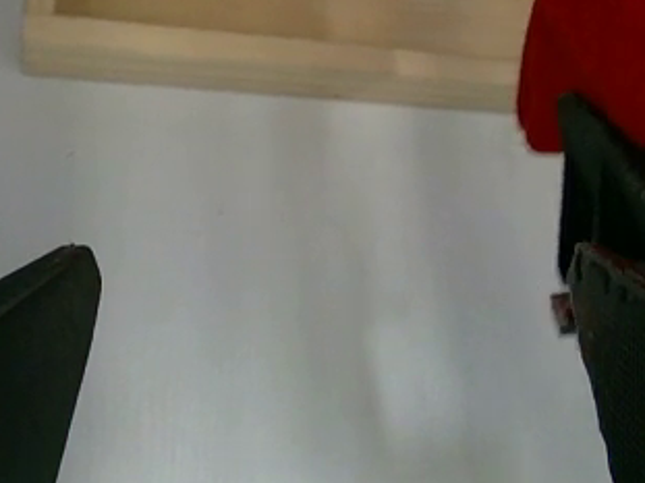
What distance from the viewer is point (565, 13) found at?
30.2cm

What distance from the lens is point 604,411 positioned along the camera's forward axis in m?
0.135

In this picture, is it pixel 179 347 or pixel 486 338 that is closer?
pixel 179 347

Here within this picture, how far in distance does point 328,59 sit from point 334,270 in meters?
0.121

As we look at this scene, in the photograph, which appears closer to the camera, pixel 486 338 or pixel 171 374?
pixel 171 374

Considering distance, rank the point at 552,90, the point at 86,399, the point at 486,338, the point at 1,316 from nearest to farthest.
the point at 1,316 < the point at 552,90 < the point at 86,399 < the point at 486,338

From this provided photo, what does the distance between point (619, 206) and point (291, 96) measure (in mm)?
225

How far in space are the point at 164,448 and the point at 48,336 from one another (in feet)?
1.033

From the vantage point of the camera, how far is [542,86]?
0.343 meters

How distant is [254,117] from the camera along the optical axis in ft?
1.536

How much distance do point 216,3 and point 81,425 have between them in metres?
0.245

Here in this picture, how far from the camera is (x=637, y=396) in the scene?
0.119 meters

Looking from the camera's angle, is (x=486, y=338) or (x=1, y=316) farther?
(x=486, y=338)

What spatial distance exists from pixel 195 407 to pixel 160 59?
0.183m

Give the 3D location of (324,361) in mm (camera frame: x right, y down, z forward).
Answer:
(1, 66, 460)

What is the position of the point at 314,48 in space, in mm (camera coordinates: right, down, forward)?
(-5, -104, 431)

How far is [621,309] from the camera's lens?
0.124m

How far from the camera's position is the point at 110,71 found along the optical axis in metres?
0.428

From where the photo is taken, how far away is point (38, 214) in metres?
0.424

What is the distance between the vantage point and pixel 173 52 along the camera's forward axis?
407 millimetres

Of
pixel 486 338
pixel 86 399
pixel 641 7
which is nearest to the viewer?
pixel 641 7

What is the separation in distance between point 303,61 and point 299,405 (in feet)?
0.613

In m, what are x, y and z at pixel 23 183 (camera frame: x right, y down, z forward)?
(-0.157, -0.031, 0.424)
